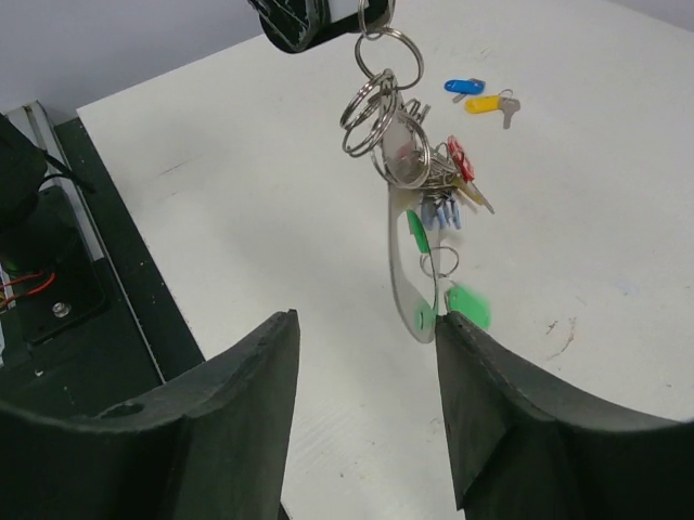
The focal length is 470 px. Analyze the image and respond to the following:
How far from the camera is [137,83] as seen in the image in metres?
0.717

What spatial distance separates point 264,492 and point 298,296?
0.306 metres

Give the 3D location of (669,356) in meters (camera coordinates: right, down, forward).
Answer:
(0.237, 0.071, 0.328)

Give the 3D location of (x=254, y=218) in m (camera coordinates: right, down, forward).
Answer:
(-0.091, -0.041, 0.471)

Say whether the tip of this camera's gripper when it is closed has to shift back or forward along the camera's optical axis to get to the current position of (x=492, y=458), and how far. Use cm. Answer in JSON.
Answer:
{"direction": "back", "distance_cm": 6.8}

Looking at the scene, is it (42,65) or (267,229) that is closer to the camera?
(267,229)

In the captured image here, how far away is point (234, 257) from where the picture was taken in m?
0.443

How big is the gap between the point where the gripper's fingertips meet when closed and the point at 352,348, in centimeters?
22.5

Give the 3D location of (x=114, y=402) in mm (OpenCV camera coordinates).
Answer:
(-177, 109, 365)

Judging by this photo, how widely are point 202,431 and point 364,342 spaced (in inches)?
12.14

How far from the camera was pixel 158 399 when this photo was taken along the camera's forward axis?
0.261 feet

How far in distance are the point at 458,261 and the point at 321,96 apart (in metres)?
0.305

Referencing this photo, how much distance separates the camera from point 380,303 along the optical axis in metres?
0.389

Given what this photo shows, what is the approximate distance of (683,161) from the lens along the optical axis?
44.4 centimetres

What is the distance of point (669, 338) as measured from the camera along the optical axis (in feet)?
1.103

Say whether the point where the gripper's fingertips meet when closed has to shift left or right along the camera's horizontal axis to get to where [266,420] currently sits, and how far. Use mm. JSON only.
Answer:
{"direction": "left", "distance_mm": 24}

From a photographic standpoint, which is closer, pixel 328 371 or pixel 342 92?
pixel 328 371

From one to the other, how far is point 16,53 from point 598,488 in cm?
78.7

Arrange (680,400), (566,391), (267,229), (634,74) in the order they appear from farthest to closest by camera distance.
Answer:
(634,74)
(267,229)
(680,400)
(566,391)

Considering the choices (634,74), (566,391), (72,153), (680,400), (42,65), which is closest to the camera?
(566,391)

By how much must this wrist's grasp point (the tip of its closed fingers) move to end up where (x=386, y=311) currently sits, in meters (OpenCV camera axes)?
(0.026, 0.023, 0.235)

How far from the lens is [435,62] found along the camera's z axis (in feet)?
1.994

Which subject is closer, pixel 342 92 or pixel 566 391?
pixel 566 391

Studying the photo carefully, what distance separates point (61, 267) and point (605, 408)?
1.613 feet

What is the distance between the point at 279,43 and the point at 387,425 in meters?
0.261

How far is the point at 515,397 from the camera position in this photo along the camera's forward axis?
0.077 meters

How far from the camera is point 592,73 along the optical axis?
55.2cm
